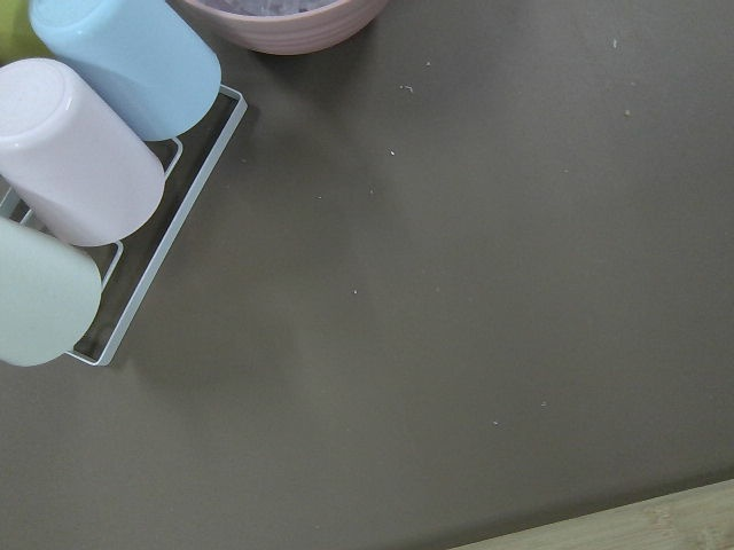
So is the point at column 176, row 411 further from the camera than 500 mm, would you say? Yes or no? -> No.
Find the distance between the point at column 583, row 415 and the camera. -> Approximately 366 mm.
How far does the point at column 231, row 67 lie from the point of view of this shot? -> Approximately 430 mm.
